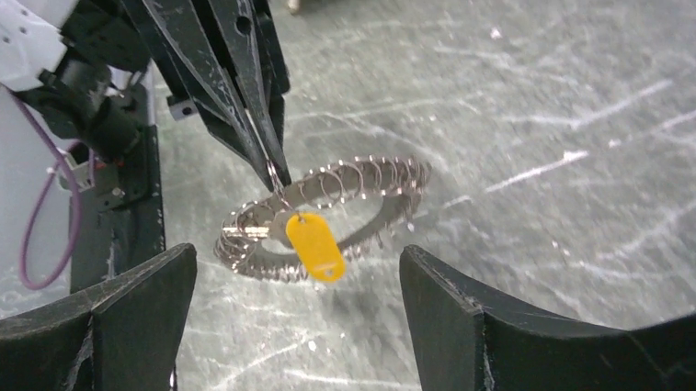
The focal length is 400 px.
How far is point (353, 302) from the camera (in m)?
0.36
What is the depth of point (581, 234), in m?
0.34
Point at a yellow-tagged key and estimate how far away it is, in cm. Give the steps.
Location: (307, 229)
Opposite edges: (298, 255), (333, 238)
Apparent size = sqrt((333 - 298)^2 + (255 - 238)^2) = 39 px
Actual size: about 2.1 cm
Depth = focal length * actual size / apparent size = 400 * 2.1 / 39 = 21.5 cm
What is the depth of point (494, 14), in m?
0.47
